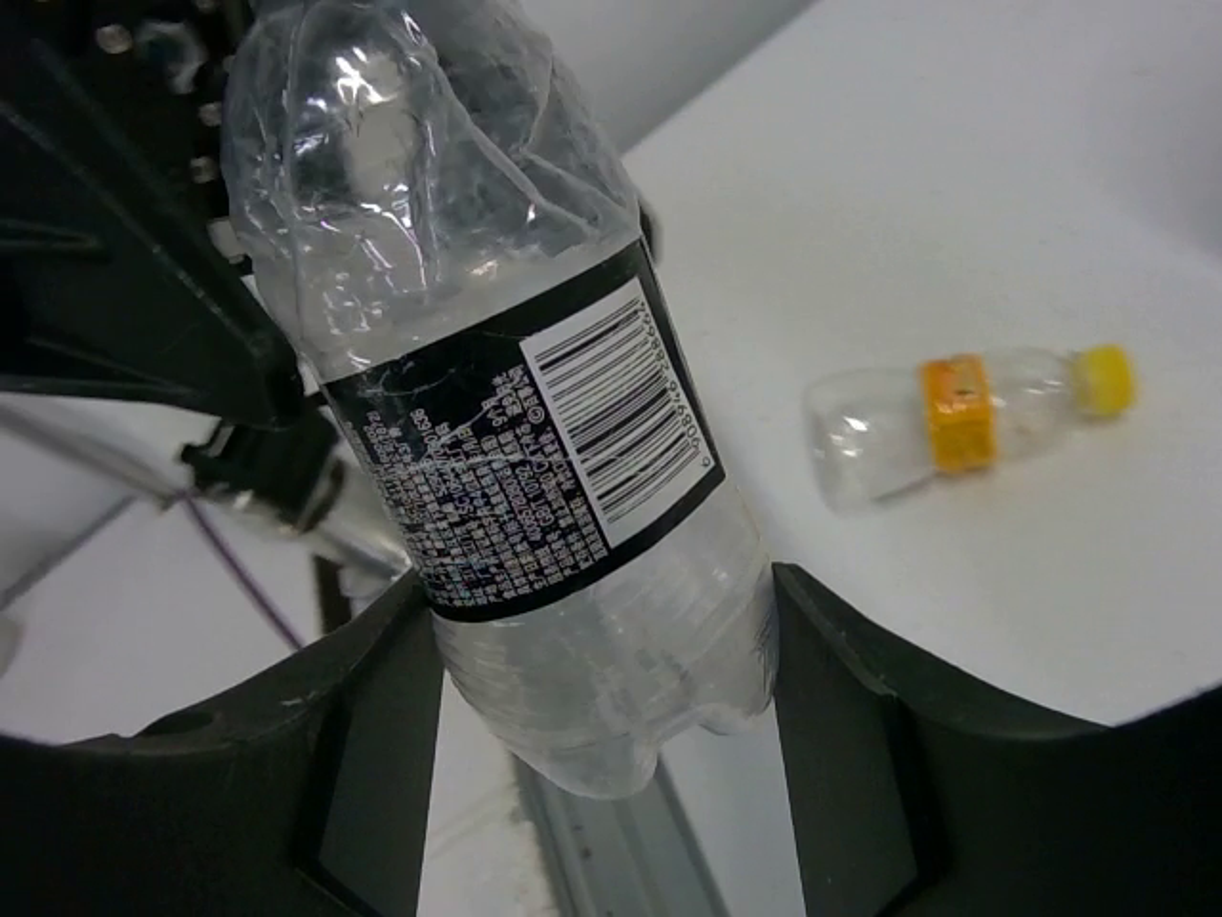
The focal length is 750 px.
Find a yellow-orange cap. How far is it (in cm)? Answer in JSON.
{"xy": [1104, 383], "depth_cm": 33.8}
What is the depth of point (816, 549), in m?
0.398
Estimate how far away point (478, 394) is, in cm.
10.6
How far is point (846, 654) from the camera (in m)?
0.095
